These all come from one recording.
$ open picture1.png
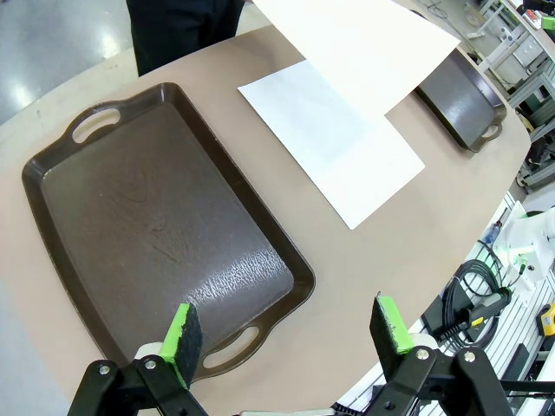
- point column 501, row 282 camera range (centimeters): 67
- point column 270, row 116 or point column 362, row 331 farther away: point column 270, row 116
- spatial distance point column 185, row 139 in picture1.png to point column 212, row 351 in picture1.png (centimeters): 30
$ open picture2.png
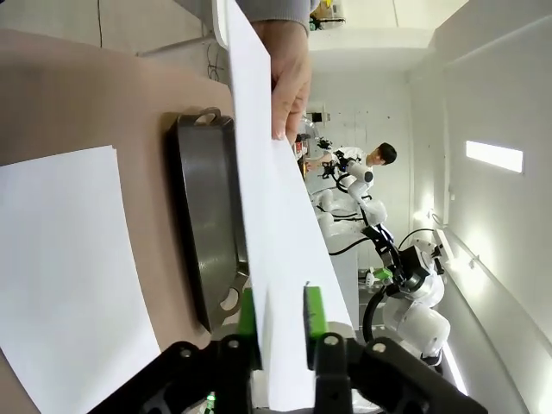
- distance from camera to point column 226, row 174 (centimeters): 70
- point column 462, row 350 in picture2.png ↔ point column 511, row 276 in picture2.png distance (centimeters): 136
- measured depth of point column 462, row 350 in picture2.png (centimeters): 310
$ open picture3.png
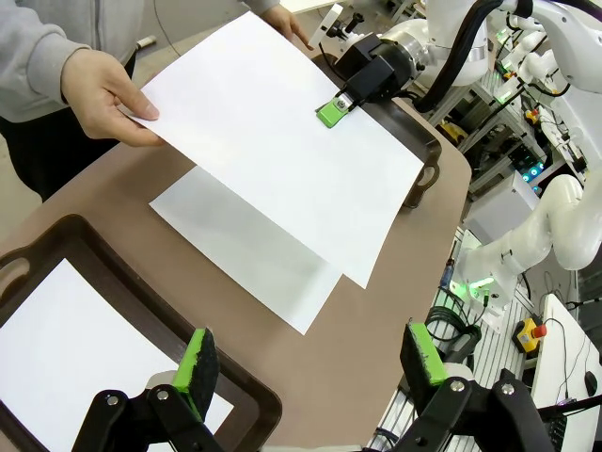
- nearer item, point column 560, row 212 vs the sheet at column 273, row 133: sheet at column 273, row 133
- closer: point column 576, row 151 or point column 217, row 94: point column 217, row 94
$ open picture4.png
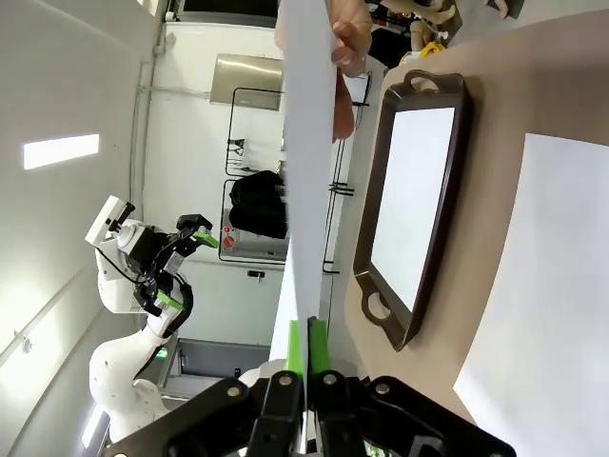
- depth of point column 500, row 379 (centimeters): 28
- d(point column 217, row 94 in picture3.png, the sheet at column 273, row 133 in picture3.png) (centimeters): 8
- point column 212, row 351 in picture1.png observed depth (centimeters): 37
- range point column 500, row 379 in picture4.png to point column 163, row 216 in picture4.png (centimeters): 441
